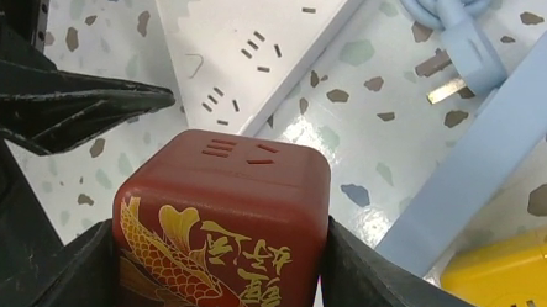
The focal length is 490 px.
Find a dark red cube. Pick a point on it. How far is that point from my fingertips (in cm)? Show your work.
Where the fingertips would meet: at (218, 233), depth ≈ 14.9 cm
Dark red cube: at (220, 223), depth ≈ 12.0 cm
Forward = object depth - fingertip depth = 12.0 - 14.9 = -2.9 cm
Right of the fingertips ≈ 0.1 cm
Down from the fingertips ≈ -0.6 cm
Straight-line distance = √(forward² + right² + down²) = √((-2.9)² + 0.1² + (-0.6)²) = 3.0 cm
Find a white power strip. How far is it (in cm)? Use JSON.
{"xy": [251, 14], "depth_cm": 28.3}
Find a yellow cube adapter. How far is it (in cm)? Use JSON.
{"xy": [538, 279], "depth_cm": 19.6}
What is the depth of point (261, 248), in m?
0.12
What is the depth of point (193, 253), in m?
0.12
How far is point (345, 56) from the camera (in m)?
0.29
